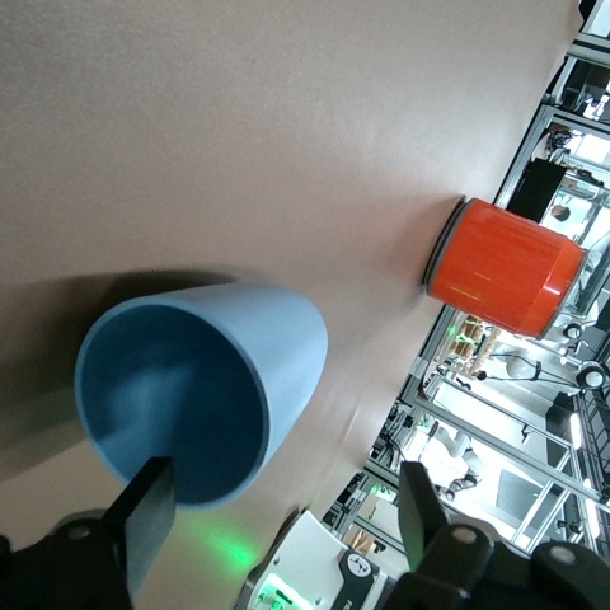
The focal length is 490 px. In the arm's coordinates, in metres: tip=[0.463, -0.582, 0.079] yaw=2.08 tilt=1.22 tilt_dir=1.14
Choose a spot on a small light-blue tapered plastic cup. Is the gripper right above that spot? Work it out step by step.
Small light-blue tapered plastic cup: at (196, 375)
Where the gripper would land: (249, 472)
Offset right in the picture ≈ 0.027 m (measured parallel to the ground, though from here the point appears left of the landing spot)
Offset up in the picture ≈ -0.023 m (measured parallel to the ground, though from here the point appears above the landing spot)
Picture right, in the arm's axes = (cos(yaw), sin(yaw)) = (cos(2.08), sin(2.08)) = (-0.487, 0.873)
Picture up, in the arm's axes = (-sin(yaw), cos(yaw)) = (-0.873, -0.487)
Move = offset right × picture right + offset up × picture up = 0.027 × (-0.487, 0.873) + (-0.023) × (-0.873, -0.487) = (0.007, 0.035) m
New position = tip + move = (0.463, -0.582) + (0.007, 0.035) = (0.470, -0.547) m
Distance to move = √(0.007² + 0.035²) = 0.036 m
Lined up (within 0.02 m)? 0.036 ≥ 0.02, so no
